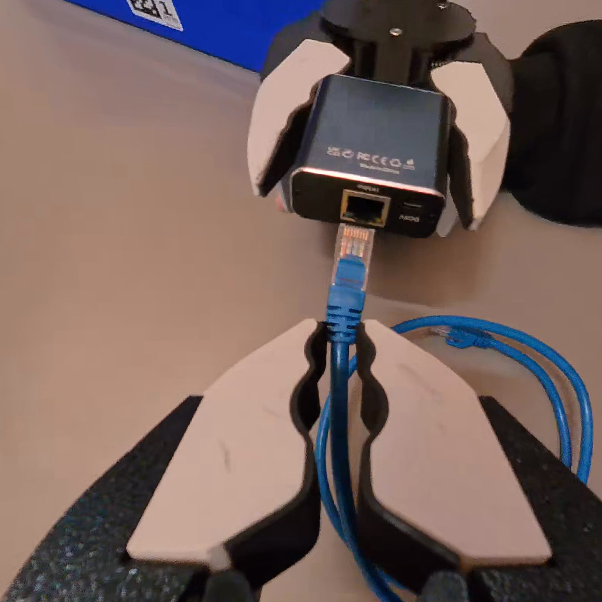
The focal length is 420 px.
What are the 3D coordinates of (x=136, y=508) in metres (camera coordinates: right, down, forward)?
(-0.027, 0.035, 0.068)

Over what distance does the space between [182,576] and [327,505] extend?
0.20 m

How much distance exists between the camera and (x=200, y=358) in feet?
0.93

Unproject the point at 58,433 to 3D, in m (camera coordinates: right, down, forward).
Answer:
(-0.151, 0.086, 0.269)

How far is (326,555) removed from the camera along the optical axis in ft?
0.78

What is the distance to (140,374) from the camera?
280 mm

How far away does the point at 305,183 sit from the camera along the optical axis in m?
0.15

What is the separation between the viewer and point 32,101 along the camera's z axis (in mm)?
351

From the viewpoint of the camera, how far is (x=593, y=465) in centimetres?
24.6

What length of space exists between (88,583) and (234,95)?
34.9cm

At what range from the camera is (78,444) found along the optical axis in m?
0.27

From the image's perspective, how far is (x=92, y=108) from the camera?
13.70 inches

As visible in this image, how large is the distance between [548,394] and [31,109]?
1.384 ft

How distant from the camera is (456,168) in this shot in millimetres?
163

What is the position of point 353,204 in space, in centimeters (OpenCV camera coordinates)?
(1.9, -3.2, 14.8)
